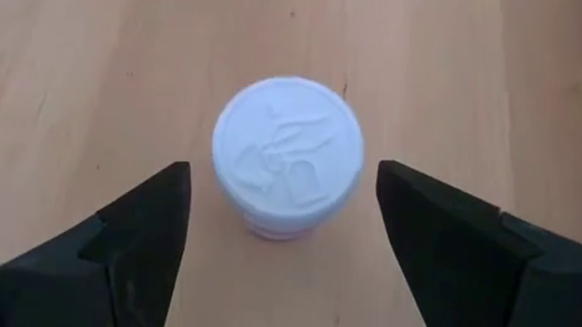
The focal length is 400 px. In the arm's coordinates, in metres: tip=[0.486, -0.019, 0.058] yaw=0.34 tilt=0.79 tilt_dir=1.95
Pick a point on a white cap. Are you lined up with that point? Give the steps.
White cap: at (287, 155)
Spot straight below the gripper: (289, 182)
Gap right in the picture ≈ 0.000 m
Gap up in the picture ≈ 0.002 m
Picture right, in the arm's axes = (cos(yaw), sin(yaw)) = (cos(0.34), sin(0.34)) = (0.943, 0.333)
Picture up, in the arm's axes = (-sin(yaw), cos(yaw)) = (-0.333, 0.943)
Move = gap right · picture right + gap up · picture up = 0.000 · (0.943, 0.333) + 0.002 · (-0.333, 0.943) = (-0.001, 0.002) m
Target = tip + move = (0.486, -0.019) + (-0.001, 0.002) = (0.485, -0.017) m
Distance to move = √((-0.001)² + 0.002²) = 0.002 m
Lined up (within 0.02 m)? 0.002 < 0.02, so yes
